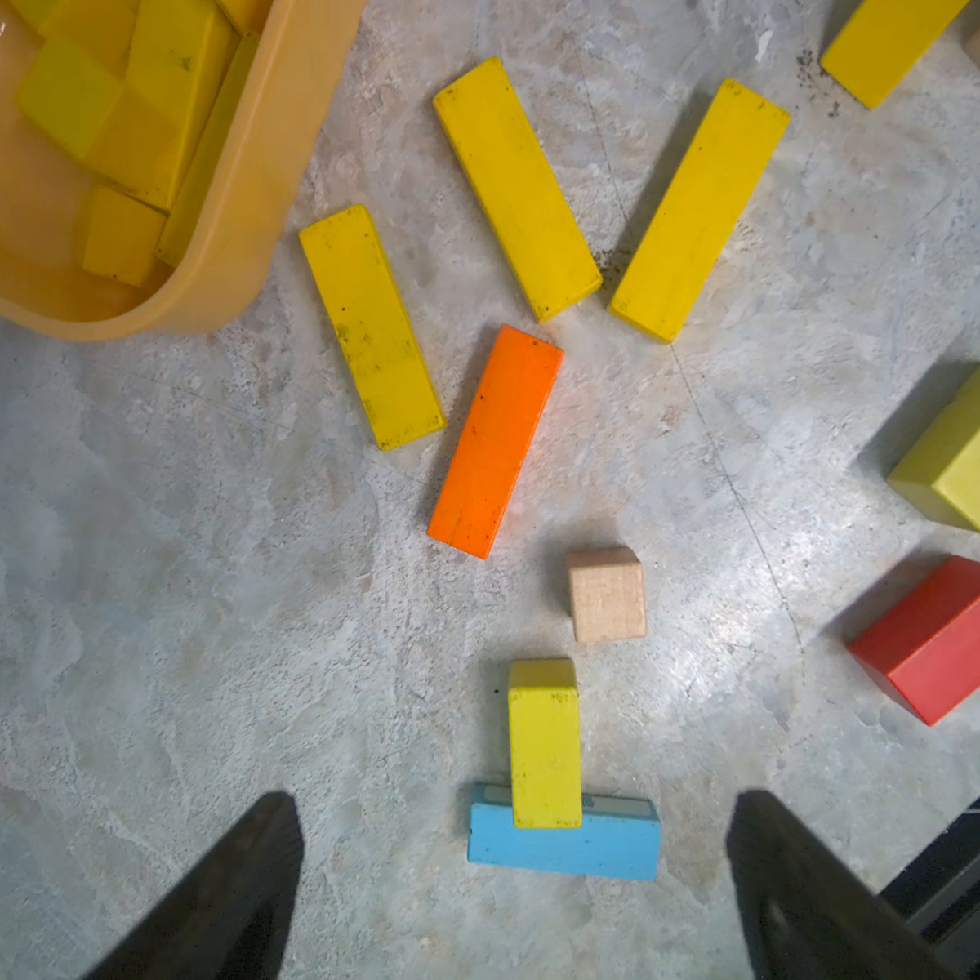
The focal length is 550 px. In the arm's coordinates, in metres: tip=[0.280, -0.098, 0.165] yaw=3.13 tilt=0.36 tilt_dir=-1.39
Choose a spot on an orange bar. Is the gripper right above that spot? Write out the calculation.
Orange bar: pixel (495, 440)
Where the gripper would land: (540, 574)
Gap right in the picture ~ -0.018 m
Gap up in the picture ~ 0.056 m
Picture right, in the arm's axes = (cos(yaw), sin(yaw)) = (cos(3.13), sin(3.13)) = (-1.000, 0.012)
Picture up, in the arm's axes = (-sin(yaw), cos(yaw)) = (-0.012, -1.000)
Move = gap right * picture right + gap up * picture up = -0.018 * (-1.000, 0.012) + 0.056 * (-0.012, -1.000) = (0.017, -0.056) m
Target = tip + move = (0.280, -0.098) + (0.017, -0.056) = (0.297, -0.154) m
Distance to move = sqrt(0.017**2 + (-0.056)**2) = 0.059 m
Lined up (within 0.02 m)? 0.059 >= 0.02, so no
